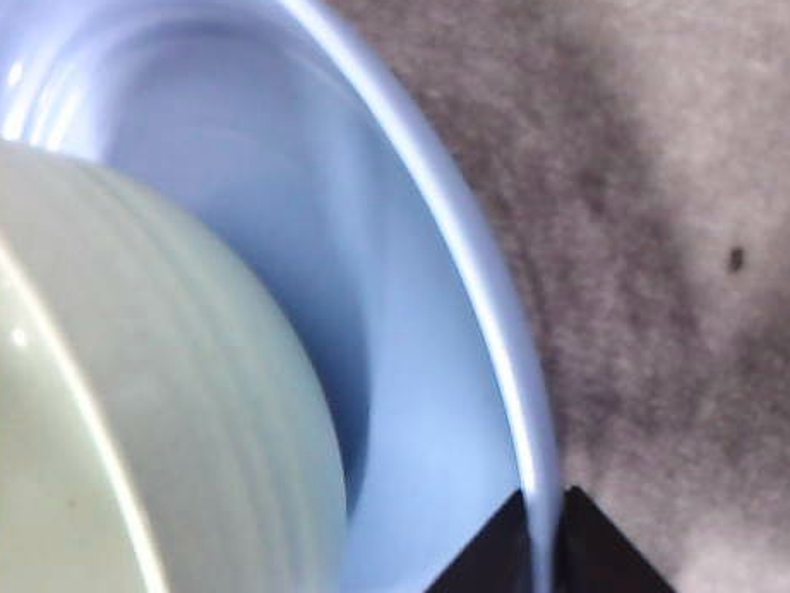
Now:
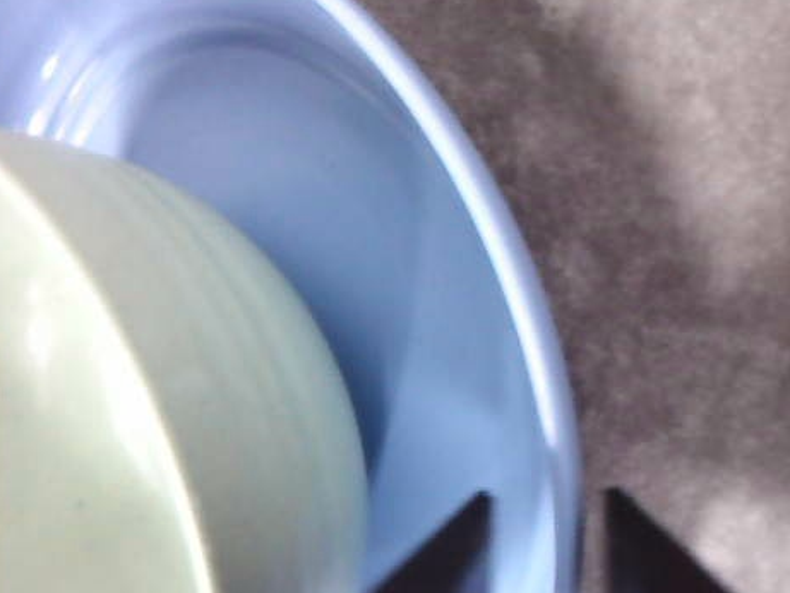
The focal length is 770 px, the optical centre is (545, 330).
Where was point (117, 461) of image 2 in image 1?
out of view
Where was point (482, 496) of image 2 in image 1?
on the gripper
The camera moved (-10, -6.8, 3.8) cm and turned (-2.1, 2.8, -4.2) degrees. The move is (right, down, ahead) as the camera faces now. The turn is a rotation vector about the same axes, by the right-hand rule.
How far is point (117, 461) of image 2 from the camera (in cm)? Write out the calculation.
In image 1: out of view, so can't triangulate
Estimated depth ≈ 15.1 cm
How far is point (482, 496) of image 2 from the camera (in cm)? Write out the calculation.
In image 1: it moves with the camera, so can't triangulate
Estimated depth ≈ 11.8 cm
